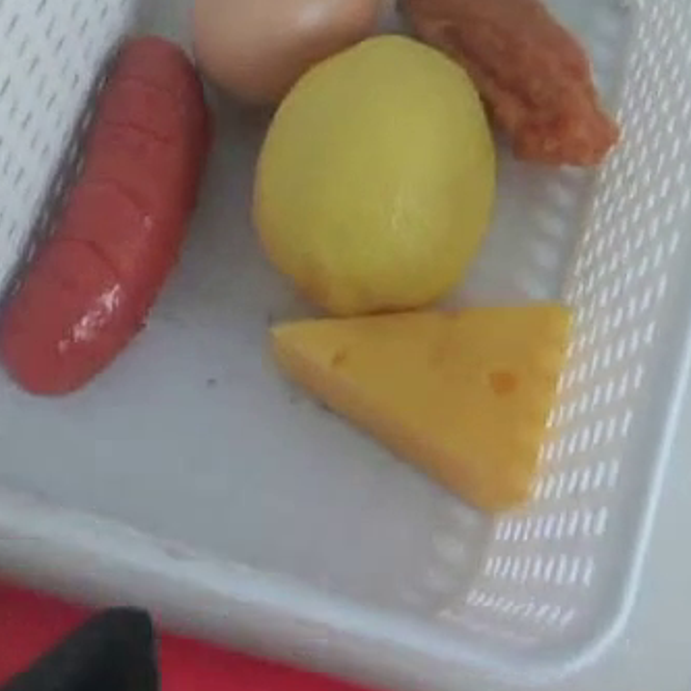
For someone opposite the camera, to bring the sausage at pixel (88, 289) closer to the yellow cheese wedge, should I say move it to your right or left?
left
When the yellow cheese wedge and the sausage are slid together sideways, which edge of the yellow cheese wedge makes contact, left or right?
left
